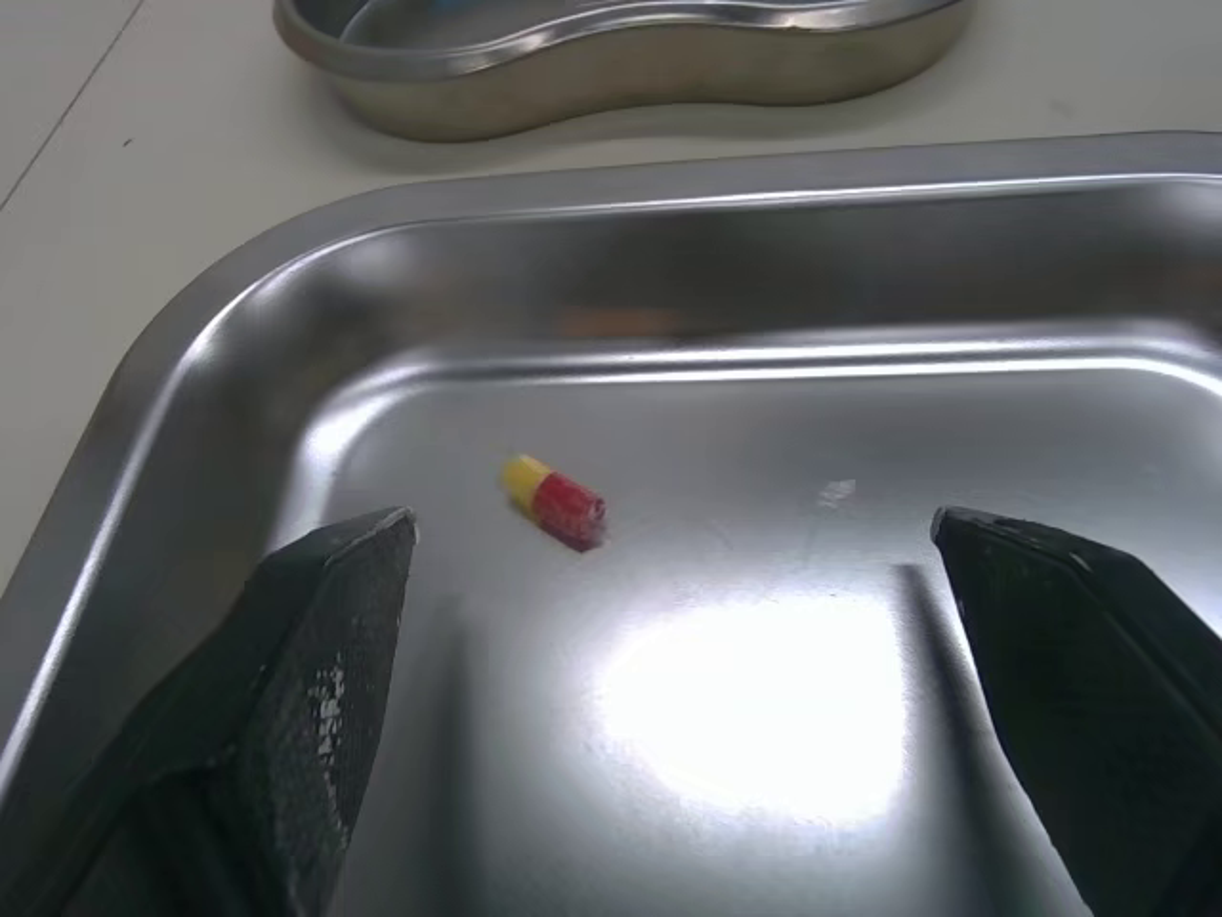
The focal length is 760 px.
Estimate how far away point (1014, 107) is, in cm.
16.4
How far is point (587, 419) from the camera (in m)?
0.136
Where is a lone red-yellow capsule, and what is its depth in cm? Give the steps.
Pixel: (554, 501)
Edges: (502, 473), (603, 531)
Apparent span = √((603 - 502)² + (531 - 473)²) = 116 px
Real span ≈ 1.9 cm
Depth = focal length × real span / apparent span = 760 × 1.9 / 116 = 12.4 cm
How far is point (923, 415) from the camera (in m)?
0.128
